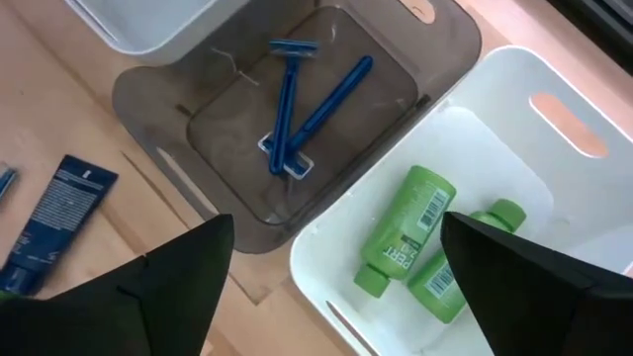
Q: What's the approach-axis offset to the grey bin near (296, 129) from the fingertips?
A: Looks like 16.2 centimeters.
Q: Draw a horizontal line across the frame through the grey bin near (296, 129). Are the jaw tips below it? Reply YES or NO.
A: YES.
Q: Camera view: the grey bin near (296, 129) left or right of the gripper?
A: Should be left.
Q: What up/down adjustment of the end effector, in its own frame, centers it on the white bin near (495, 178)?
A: You'd move 3.6 centimeters down.
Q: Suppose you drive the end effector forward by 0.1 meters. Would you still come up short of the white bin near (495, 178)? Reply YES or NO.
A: YES
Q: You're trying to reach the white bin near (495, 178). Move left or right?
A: Right, that's it.
